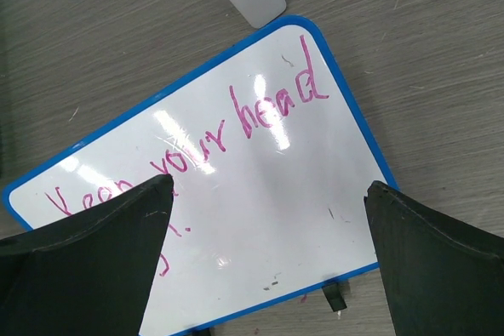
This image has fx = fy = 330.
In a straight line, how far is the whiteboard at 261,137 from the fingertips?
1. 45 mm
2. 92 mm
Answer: 2
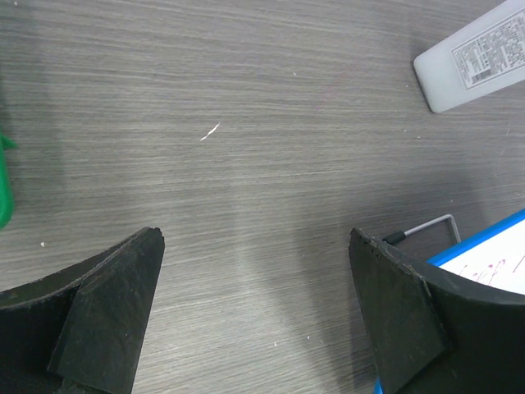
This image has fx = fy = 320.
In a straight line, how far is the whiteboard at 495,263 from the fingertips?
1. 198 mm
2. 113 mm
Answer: 1
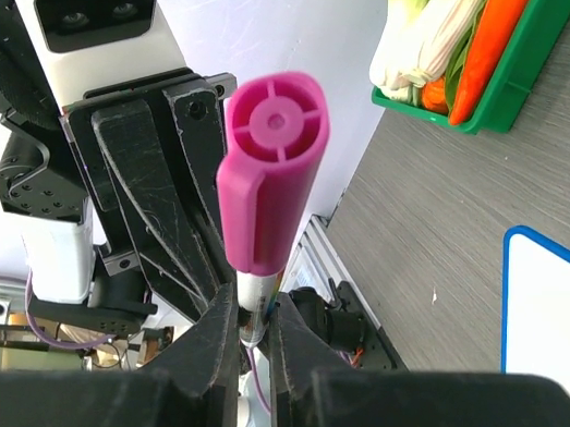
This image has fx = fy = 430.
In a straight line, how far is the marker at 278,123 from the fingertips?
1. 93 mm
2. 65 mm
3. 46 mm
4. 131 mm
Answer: 1
